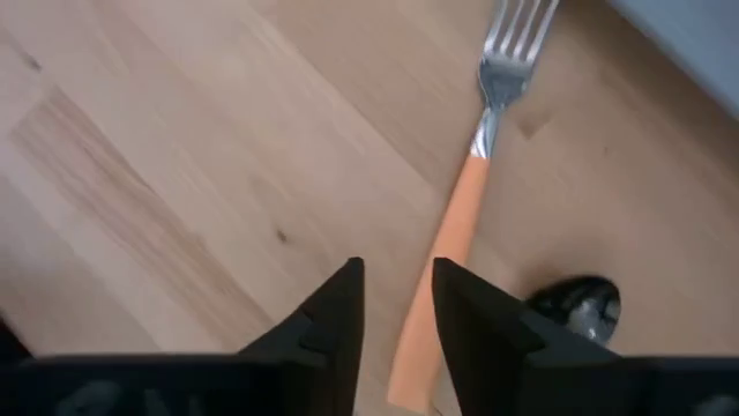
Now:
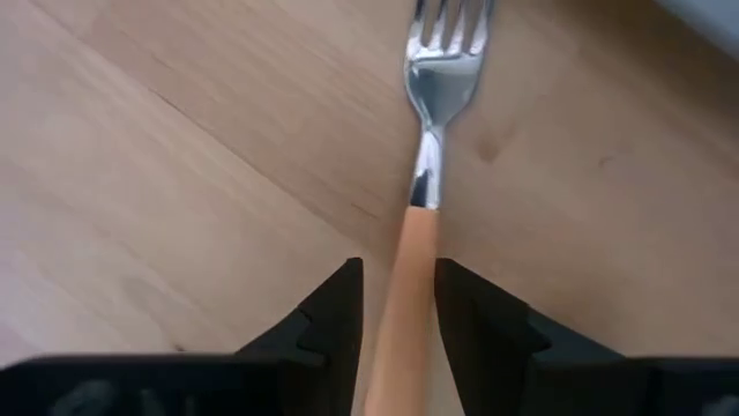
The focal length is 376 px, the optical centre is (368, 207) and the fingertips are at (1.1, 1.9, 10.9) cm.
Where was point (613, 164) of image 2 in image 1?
[613, 155]
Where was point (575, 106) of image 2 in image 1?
[592, 109]
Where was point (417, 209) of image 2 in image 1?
[474, 157]
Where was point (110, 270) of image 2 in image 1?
[244, 170]
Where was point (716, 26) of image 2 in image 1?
[691, 63]
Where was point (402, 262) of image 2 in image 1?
[458, 196]
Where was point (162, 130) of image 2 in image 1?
[304, 80]
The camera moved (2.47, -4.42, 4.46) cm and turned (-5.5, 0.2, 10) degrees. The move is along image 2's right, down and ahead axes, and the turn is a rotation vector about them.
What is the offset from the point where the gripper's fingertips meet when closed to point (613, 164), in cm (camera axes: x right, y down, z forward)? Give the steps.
In image 1: (613, 155)
Lens distortion: small
With the camera's turn undone = (613, 155) rotated by (5.5, -0.2, -10) degrees = (601, 75)
Disparity in y = 75 − 164 = -89 px
Pixels from centre = 75 − 207 = -132 px
Depth = (focal length × move down − pixels from centre × move ahead) / disparity = (376 × (-4.42) − (-132) × 4.46) / (-89) = (-1661.92 − (-588.72)) / (-89) = -1073.2 / (-89) = 12.1 cm
Right of the camera = (x − centre x) × depth / focal length = (613 − 368) × 12.1 / 376 = 7.9 cm
Down from the camera = (y − centre y) × depth / focal length = (164 − 207) × 12.1 / 376 = -1.4 cm
Offset = (right, down, depth) − fingertips = (7.9, -1.4, 12.1) − (1.1, 1.9, 10.9) = (6.8, -3.3, 1.2) cm
Would closing now pinch that exact spot? no
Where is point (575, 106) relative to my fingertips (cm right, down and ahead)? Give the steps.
In image 1: (592, 109)
Lens distortion: small
With the camera's turn undone = (592, 109) rotated by (5.5, -0.2, -10) degrees = (574, 31)
Disparity in y = 31 − 106 = -75 px
Pixels from centre = 31 − 207 = -176 px
Depth = (focal length × move down − pixels from centre × move ahead) / disparity = (376 × (-4.42) − (-176) × 4.46) / (-75) = (-1661.92 − (-784.96)) / (-75) = -876.96 / (-75) = 11.7 cm
Right of the camera = (x − centre x) × depth / focal length = (575 − 368) × 11.7 / 376 = 6.4 cm
Down from the camera = (y − centre y) × depth / focal length = (106 − 207) × 11.7 / 376 = -3.1 cm
Offset = (right, down, depth) − fingertips = (6.4, -3.1, 11.7) − (1.1, 1.9, 10.9) = (5.3, -5.0, 0.8) cm
Would closing now pinch that exact spot? no
